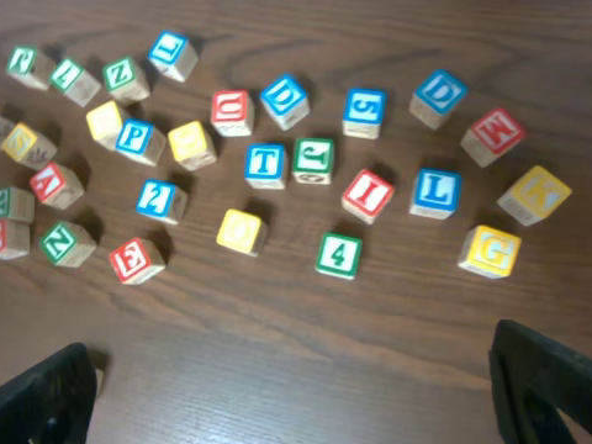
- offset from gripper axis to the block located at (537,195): 0.19 m right, 0.03 m down
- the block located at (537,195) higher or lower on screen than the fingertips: higher
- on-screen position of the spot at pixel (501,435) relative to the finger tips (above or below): below
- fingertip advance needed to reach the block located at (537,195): 0.20 m
